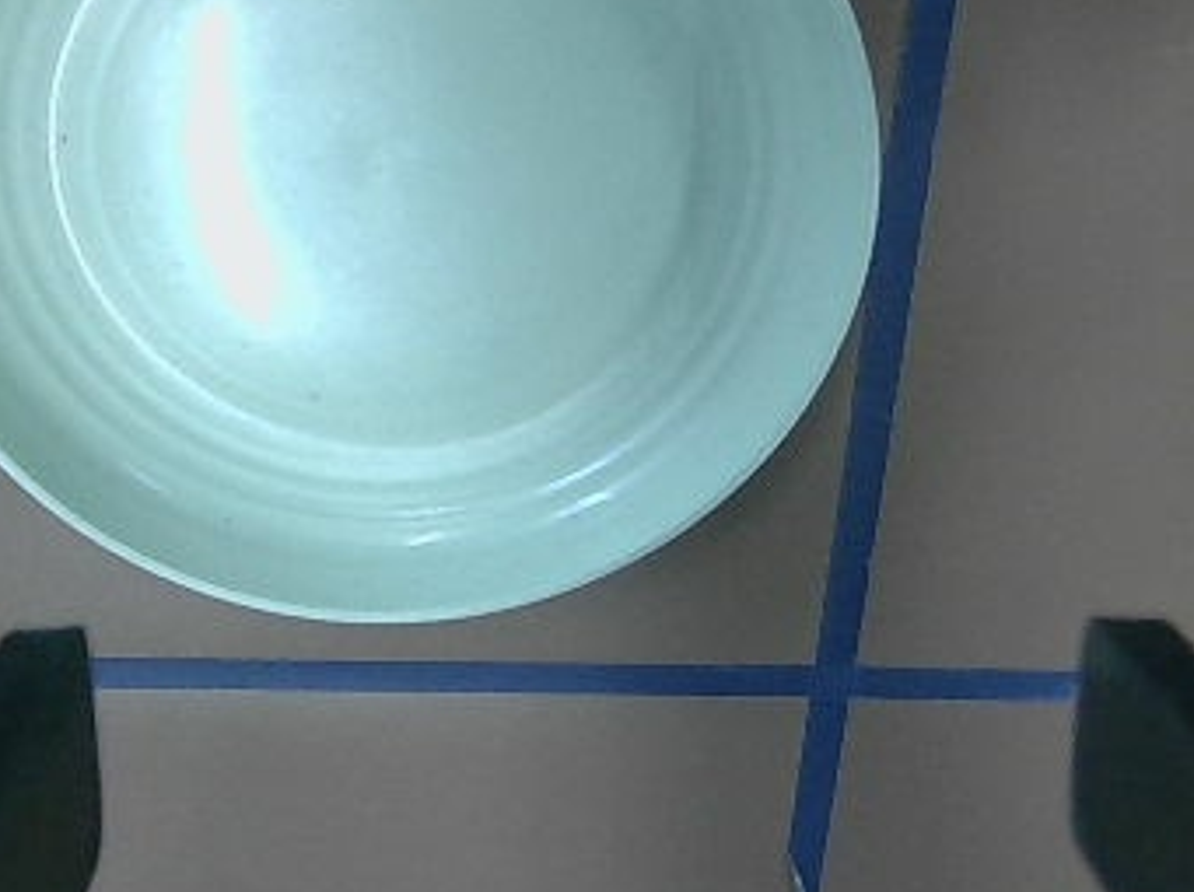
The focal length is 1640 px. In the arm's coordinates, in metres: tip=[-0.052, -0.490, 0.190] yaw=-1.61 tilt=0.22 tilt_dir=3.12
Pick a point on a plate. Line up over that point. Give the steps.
Plate: at (372, 145)
Going straight down, the gripper lands at: (534, 73)
Error right in the picture ≈ -0.033 m
Error up in the picture ≈ -0.014 m
Picture right, in the arm's axes = (cos(yaw), sin(yaw)) = (cos(-1.61), sin(-1.61)) = (-0.039, -0.999)
Picture up, in the arm's axes = (-sin(yaw), cos(yaw)) = (0.999, -0.039)
Move = error right × picture right + error up × picture up = -0.033 × (-0.039, -0.999) + (-0.014) × (0.999, -0.039) = (-0.013, 0.034) m
Goal = tip + move = (-0.052, -0.490) + (-0.013, 0.034) = (-0.065, -0.456) m
Length of the move = √((-0.013)² + 0.034²) = 0.036 m
Lined up to begin with (within 0.02 m)? 0.036 ≥ 0.02, so no
